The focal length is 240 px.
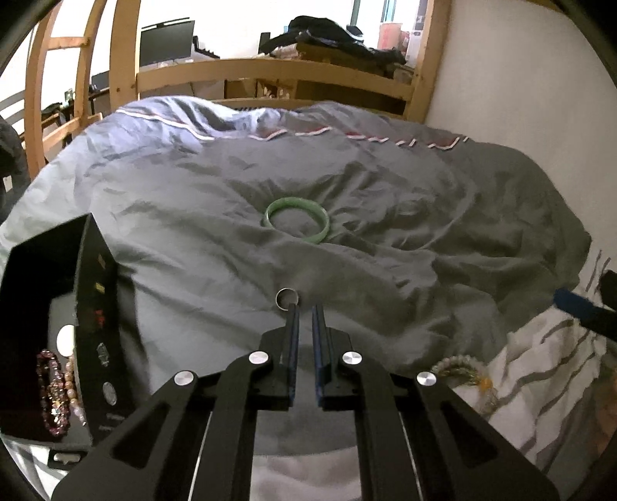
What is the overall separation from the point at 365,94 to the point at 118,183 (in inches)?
35.07

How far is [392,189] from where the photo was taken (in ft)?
1.076

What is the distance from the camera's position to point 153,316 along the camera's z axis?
0.507 feet

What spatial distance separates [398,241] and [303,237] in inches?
4.54

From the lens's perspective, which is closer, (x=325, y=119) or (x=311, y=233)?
(x=311, y=233)

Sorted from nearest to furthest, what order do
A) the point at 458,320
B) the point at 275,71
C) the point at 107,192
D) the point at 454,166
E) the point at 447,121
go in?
1. the point at 458,320
2. the point at 107,192
3. the point at 454,166
4. the point at 275,71
5. the point at 447,121

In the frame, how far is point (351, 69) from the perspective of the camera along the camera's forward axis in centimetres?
62.4

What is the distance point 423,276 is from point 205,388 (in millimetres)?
212

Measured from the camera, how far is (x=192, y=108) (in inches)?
15.48

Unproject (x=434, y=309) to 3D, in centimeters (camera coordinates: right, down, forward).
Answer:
(12.0, 5.0, 19.8)

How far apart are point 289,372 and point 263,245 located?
0.159 metres

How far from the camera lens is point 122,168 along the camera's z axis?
25.9 cm

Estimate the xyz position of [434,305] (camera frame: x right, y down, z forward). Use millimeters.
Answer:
(120, 46, 199)

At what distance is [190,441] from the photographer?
46 mm

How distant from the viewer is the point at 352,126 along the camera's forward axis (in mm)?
479

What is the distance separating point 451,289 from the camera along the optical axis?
0.215 m

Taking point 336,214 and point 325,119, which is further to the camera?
point 325,119

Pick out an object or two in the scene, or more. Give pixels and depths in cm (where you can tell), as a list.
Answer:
- small silver ring (286, 298)
- open black box (96, 308)
- white wall (521, 96)
- green bangle (297, 220)
- grey duvet (386, 239): 27.2 cm
